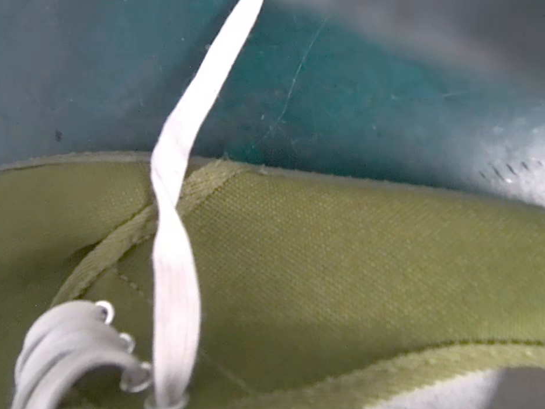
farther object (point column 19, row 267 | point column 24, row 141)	point column 24, row 141
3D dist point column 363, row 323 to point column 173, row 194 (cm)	4.9
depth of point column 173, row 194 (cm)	9.2
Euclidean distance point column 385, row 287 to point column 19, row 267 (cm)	9.2
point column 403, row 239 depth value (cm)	8.7
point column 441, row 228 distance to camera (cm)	8.7
